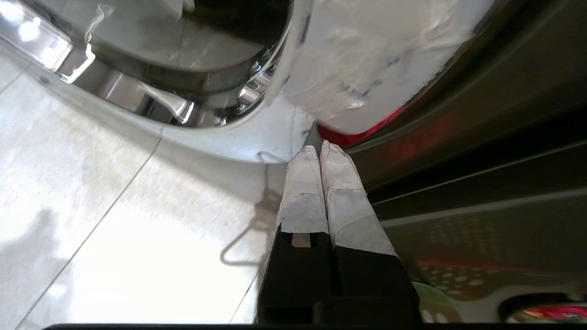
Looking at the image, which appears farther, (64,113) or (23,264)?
(64,113)

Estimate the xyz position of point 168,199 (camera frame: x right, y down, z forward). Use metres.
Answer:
(-0.259, 0.073, 0.624)

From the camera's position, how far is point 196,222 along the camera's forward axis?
62.6 centimetres

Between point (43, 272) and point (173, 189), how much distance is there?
26.6 centimetres

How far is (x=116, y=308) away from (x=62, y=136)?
0.367 metres

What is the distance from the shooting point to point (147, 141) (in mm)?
682

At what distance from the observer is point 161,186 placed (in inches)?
24.76

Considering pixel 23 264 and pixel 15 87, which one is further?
pixel 15 87

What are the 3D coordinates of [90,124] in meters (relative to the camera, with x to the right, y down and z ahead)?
(-0.442, -0.085, 0.651)

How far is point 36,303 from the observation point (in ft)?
1.764

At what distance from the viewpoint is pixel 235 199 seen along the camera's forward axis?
0.659 meters

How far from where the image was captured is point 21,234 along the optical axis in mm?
562

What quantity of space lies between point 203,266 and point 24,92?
53.7 centimetres

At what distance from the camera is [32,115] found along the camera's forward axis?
63.0cm

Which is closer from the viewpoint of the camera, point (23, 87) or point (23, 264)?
point (23, 264)

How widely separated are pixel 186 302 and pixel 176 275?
2.20 inches

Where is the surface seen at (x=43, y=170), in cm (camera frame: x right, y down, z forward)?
(-49.7, 1.3, 59.6)

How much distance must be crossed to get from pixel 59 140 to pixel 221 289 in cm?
45.1

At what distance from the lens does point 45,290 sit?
0.546m

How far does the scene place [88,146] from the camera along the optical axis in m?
0.628

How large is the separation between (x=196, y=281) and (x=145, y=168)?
26.0cm
